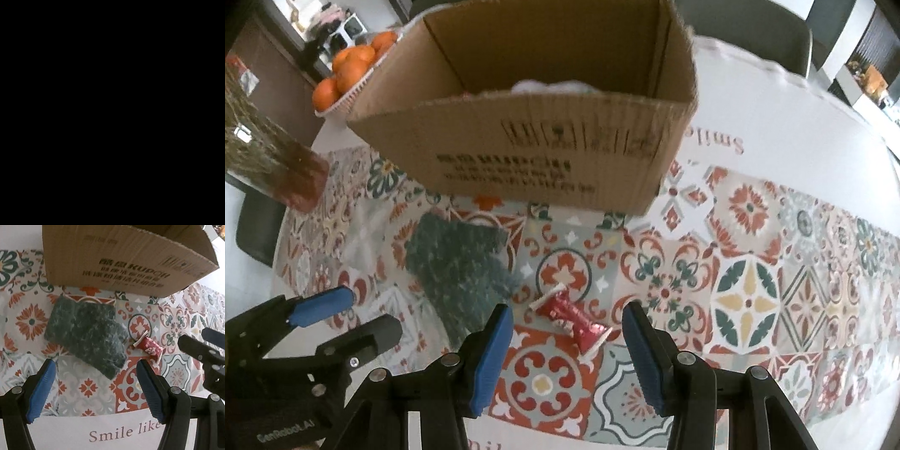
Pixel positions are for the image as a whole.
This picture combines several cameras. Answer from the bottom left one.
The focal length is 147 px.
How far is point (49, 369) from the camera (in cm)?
10.4
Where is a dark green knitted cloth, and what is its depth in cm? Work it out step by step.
Location: (88, 331)
Opposite edges: (53, 306), (125, 351)
Size in the image = √((125 − 53)² + (351 − 306)²) = 85 px
Actual size ≈ 12.1 cm
Depth = focal length × actual size ÷ size in the image = 147 × 12.1 ÷ 85 = 20.9 cm
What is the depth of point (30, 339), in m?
0.209
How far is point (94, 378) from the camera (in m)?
0.220
